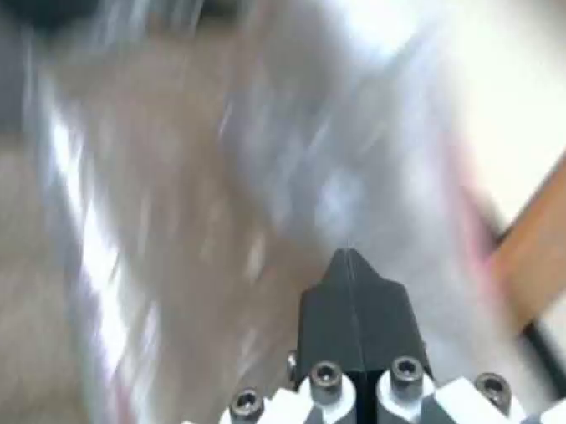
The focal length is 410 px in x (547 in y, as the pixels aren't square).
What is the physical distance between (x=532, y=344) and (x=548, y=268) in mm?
251

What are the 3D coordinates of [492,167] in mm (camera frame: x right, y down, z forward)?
(200, -32, 372)

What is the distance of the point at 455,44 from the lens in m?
0.392

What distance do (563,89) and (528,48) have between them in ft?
0.131

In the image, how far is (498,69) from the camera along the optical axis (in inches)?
13.98

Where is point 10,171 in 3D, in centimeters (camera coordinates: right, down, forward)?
(-37.5, -4.0, 59.1)

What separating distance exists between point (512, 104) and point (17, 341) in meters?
0.557

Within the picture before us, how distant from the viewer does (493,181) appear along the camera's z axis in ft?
1.220

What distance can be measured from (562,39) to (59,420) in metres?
0.556

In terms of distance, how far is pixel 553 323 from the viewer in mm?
643

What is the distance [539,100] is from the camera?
0.327m

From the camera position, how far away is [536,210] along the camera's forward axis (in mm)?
344

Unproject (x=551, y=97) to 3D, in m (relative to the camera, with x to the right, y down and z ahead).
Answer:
(0.221, -0.071, 0.318)

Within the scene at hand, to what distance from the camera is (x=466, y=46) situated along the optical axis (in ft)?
1.252

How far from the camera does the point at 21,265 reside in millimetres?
528

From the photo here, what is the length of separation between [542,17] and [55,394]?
55.6cm

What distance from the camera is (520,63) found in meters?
0.337
